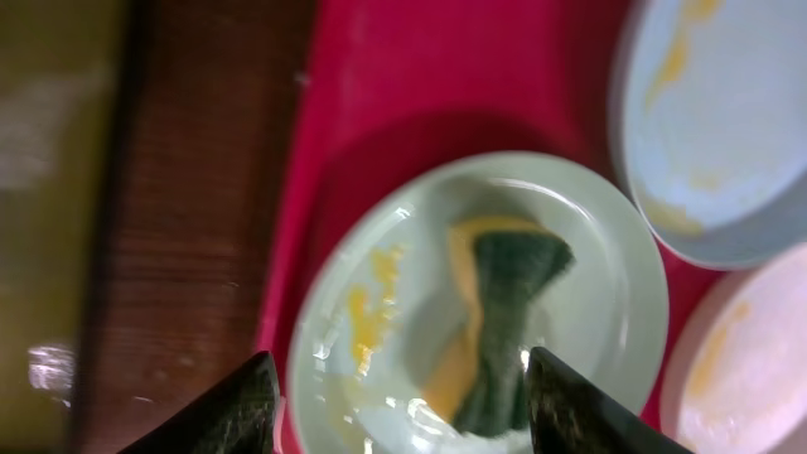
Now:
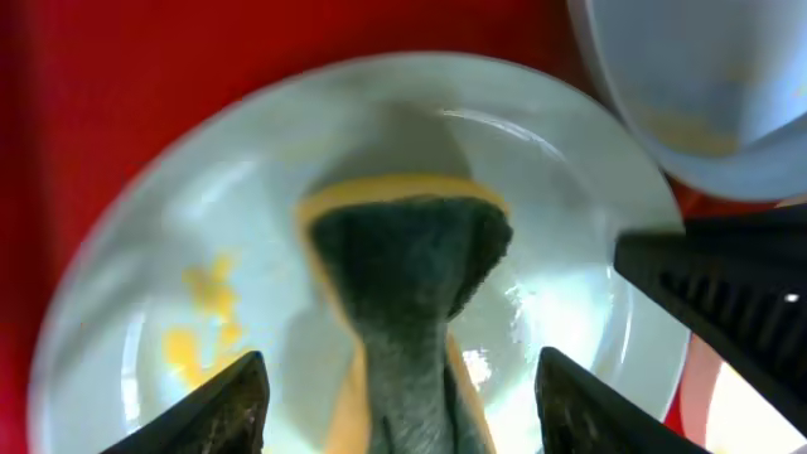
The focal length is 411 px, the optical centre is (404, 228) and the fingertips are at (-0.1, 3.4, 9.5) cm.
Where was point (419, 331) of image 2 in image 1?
[521, 305]
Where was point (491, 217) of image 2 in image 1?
[562, 247]
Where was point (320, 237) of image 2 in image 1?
[479, 245]
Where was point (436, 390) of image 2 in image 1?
[523, 344]
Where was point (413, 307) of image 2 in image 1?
[522, 290]
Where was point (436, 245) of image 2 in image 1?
[538, 257]
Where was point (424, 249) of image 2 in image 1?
[532, 258]
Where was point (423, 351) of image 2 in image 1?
[521, 318]
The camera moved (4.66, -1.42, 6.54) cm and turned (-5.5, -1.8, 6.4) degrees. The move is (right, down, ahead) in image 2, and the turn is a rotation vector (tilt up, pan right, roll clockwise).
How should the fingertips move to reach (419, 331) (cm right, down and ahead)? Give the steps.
Same point in image 1: (521, 305)
Lens distortion: small
Without the rotation = (521, 305) rotated by (5.5, 1.8, -6.4) degrees = (539, 251)
Disparity in x = 539 - 419 = 120 px
Pixels from centre = 539 - 404 = 135 px
Depth = (focal length · move right - pixels from centre · move ahead) / disparity = (411 · 4.66 - 135 · 6.54) / 120 = (1915.26 - 882.9) / 120 = 1032.36 / 120 = 8.6 cm
Right of the camera = (x - centre x) · depth / focal length = (419 - 404) · 8.6 / 411 = 0.3 cm
Down from the camera = (y - centre y) · depth / focal length = (331 - 228) · 8.6 / 411 = 2.2 cm
From the fingertips = (right, down, depth) - fingertips = (0.3, 2.2, 8.6) - (-0.1, 3.4, 9.5) = (0.4, -1.2, -0.9) cm
Between the fingers? maybe
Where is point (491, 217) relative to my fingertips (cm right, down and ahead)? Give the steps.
Same point in image 1: (562, 247)
Lens distortion: small
Without the rotation = (562, 247) rotated by (5.5, 1.8, -6.4) degrees = (576, 189)
Disparity in x = 576 - 491 = 85 px
Pixels from centre = 576 - 404 = 172 px
Depth = (focal length · move right - pixels from centre · move ahead) / disparity = (411 · 4.66 - 172 · 6.54) / 85 = (1915.26 - 1124.88) / 85 = 790.38 / 85 = 9.3 cm
Right of the camera = (x - centre x) · depth / focal length = (491 - 404) · 9.3 / 411 = 2.0 cm
Down from the camera = (y - centre y) · depth / focal length = (217 - 228) · 9.3 / 411 = -0.2 cm
From the fingertips = (right, down, depth) - fingertips = (2.0, -0.2, 9.3) - (-0.1, 3.4, 9.5) = (2.1, -3.6, -0.2) cm
Between the fingers? no
